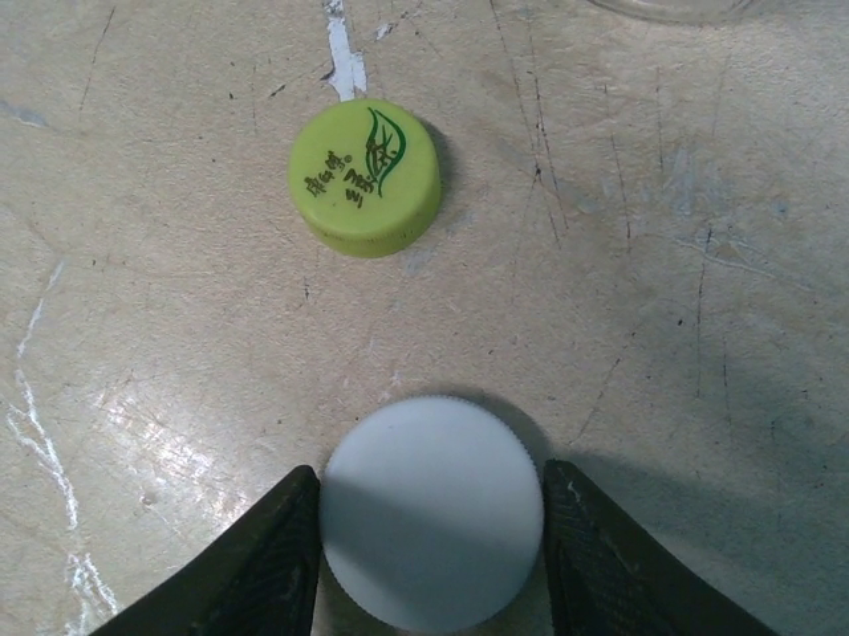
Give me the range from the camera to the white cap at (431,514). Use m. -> 0.087
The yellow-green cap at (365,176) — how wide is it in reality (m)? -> 0.029
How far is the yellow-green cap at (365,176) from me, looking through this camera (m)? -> 0.100
